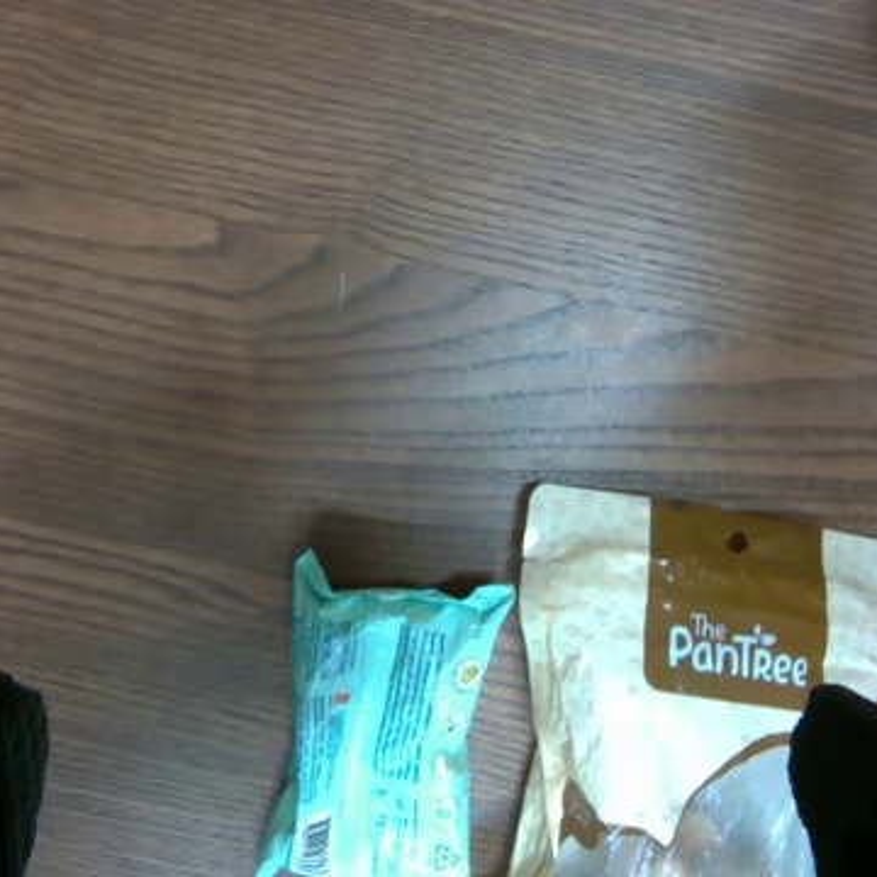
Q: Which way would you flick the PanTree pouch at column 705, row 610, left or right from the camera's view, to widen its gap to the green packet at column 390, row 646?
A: right
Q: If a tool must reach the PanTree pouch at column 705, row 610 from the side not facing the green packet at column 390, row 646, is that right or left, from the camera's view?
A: right
